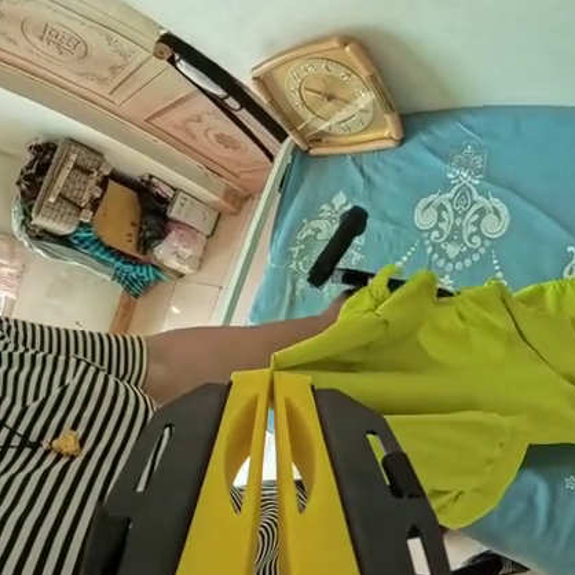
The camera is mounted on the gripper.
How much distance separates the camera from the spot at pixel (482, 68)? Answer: approx. 0.790 meters
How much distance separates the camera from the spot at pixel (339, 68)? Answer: approx. 0.929 meters
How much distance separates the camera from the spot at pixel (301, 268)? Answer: approx. 1.140 meters
